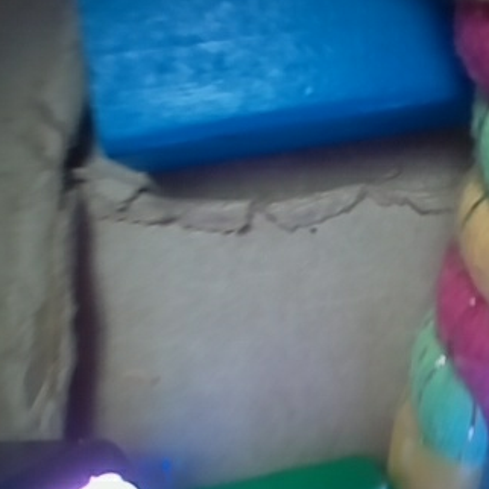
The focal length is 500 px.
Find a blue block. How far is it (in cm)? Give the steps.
Location: (257, 46)
Edge pixels: (83, 52), (446, 4)
Size in pixels = sqrt((446 - 83)^2 + (52 - 4)^2) = 366 px
True size ≈ 4.1 cm
Depth = focal length * true size / size in pixels = 500 * 4.1 / 366 = 5.6 cm
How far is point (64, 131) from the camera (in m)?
0.06
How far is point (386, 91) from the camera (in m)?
0.05
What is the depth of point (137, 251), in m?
0.06
